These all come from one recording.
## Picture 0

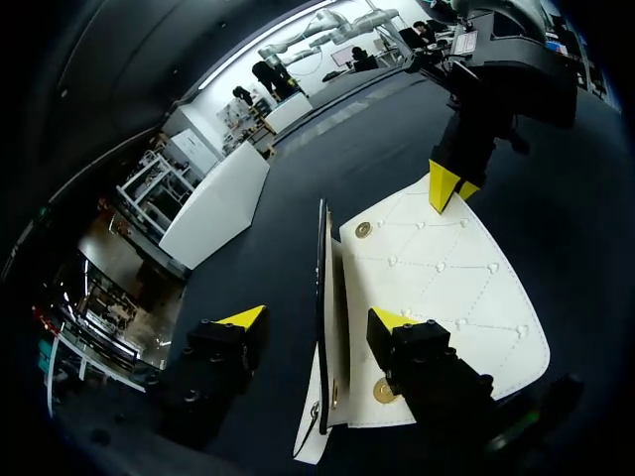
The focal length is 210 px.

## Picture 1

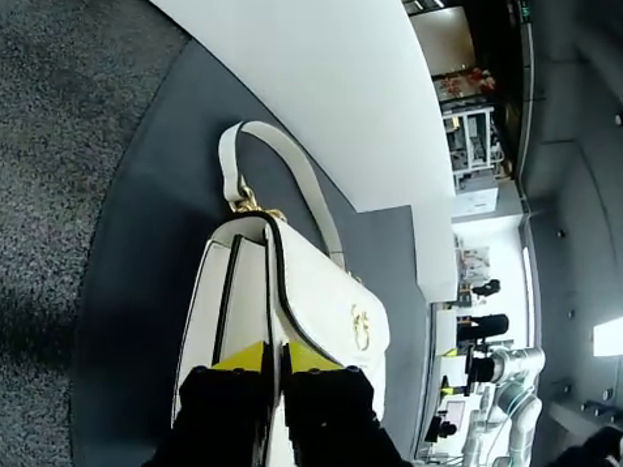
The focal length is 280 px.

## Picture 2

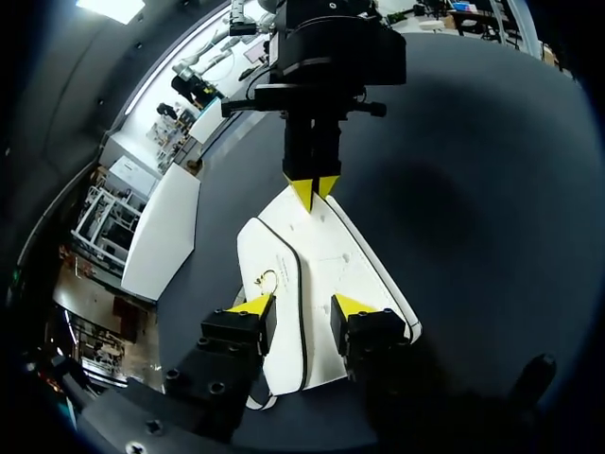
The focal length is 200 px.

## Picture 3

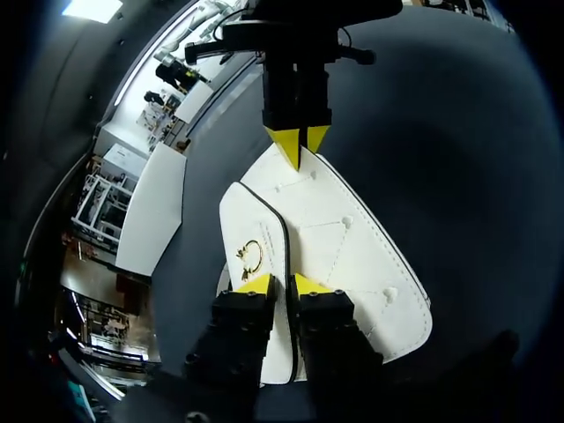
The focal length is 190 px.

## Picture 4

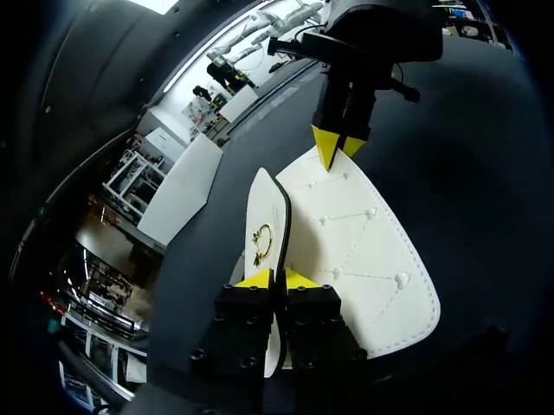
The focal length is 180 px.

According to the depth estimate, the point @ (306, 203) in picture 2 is 194 mm from the camera.
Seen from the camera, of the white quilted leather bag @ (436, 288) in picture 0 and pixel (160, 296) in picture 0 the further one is pixel (160, 296) in picture 0.
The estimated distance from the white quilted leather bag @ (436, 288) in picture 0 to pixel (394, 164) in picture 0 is 259 mm.
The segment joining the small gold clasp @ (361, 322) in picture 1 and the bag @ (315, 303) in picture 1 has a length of 63 mm.
